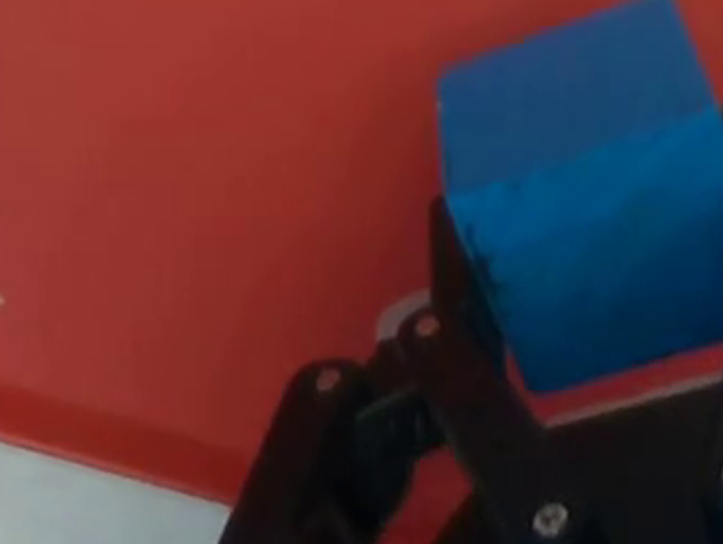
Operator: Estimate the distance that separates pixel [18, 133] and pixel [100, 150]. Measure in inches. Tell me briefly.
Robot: distance from pixel [18, 133] to pixel [100, 150] is roughly 0.7 inches
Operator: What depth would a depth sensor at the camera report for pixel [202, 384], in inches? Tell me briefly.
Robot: Pixel [202, 384] lies at roughly 13.7 inches from the camera.
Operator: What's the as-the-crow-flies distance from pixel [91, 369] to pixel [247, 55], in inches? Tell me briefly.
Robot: The actual distance between pixel [91, 369] and pixel [247, 55] is close to 3.8 inches.
